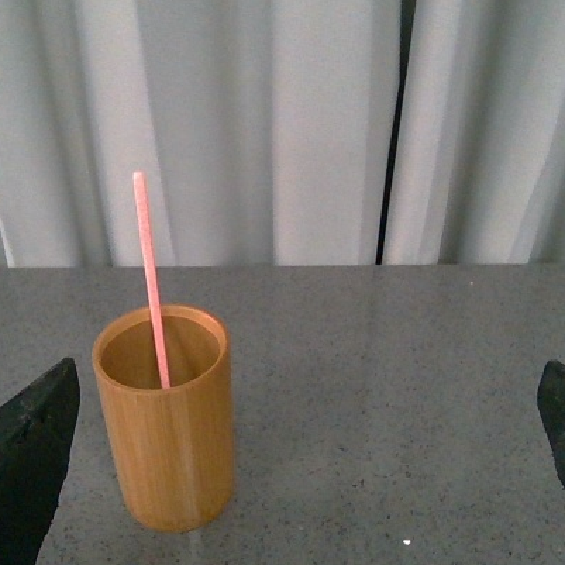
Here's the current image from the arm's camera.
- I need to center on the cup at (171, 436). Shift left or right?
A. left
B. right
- A.
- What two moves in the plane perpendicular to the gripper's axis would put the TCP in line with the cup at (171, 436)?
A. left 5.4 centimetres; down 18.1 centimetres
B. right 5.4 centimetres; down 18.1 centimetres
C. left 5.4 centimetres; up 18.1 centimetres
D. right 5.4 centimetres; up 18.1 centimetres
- A.
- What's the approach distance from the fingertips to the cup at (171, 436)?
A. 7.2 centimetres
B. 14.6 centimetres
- B.
